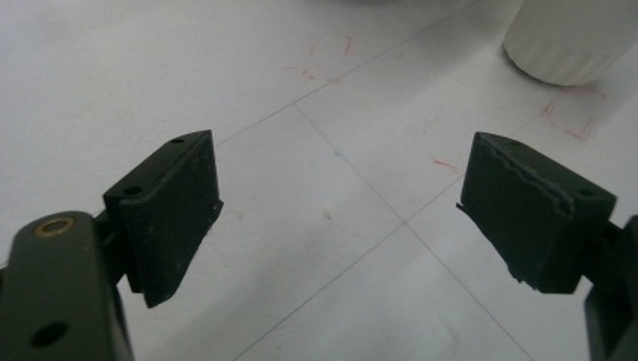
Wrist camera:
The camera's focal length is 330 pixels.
1. Taking 0.08m as the threshold, is the spot at <82, 158> beyond it from the camera? Return JSON.
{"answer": true}
2. how far is the spot at <525, 170> from the spot at <411, 60> in real life
Use m. Return JSON.
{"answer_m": 0.154}
3. How far is the spot at <411, 60> from where the picture was taken in m? Return JSON.
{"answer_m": 0.210}
4. Please determine whether the spot at <252, 56> is closer to the camera than the spot at <253, 181>. Return JSON.
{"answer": false}
5. Please report the distance between the lens and the spot at <525, 170>. Use m. Return JSON.
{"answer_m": 0.077}
6. How far from the camera would you say the spot at <488, 227> is in m? Return JSON.
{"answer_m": 0.091}
7. Checking: how far is the spot at <121, 113> from my camera right now in m? Return JSON.
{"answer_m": 0.182}
